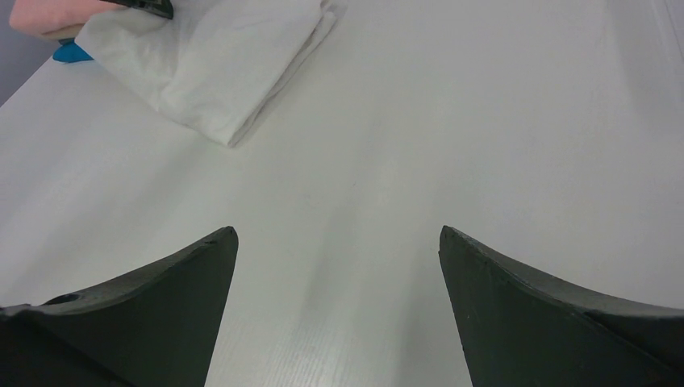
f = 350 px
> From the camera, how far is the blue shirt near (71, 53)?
about 60 cm
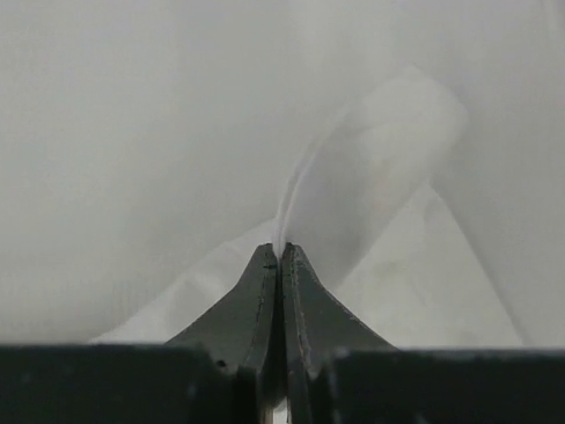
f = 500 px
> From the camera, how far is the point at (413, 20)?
about 27 cm
